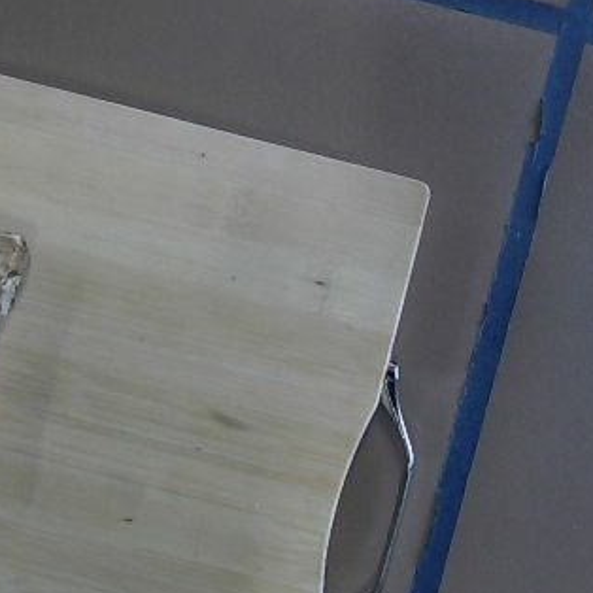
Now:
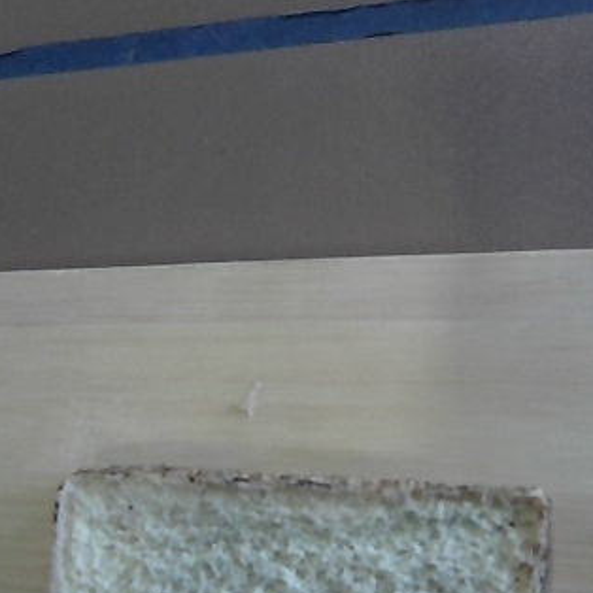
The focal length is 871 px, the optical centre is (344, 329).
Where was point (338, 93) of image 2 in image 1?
out of view
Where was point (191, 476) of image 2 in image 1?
out of view
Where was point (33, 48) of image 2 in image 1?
out of view
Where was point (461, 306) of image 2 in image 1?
[10, 114]
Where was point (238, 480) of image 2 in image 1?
out of view
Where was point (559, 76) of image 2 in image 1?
out of view
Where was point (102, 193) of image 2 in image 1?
out of view
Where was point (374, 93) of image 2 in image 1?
out of view
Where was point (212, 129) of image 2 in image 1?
out of view
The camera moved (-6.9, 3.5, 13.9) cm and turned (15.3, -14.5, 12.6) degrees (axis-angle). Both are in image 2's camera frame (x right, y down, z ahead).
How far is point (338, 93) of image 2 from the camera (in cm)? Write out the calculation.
Match in image 1: out of view, so can't triangulate
Estimated depth ≈ 23.7 cm
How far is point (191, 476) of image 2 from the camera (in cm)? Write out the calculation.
Match in image 1: out of view, so can't triangulate
Estimated depth ≈ 20.8 cm
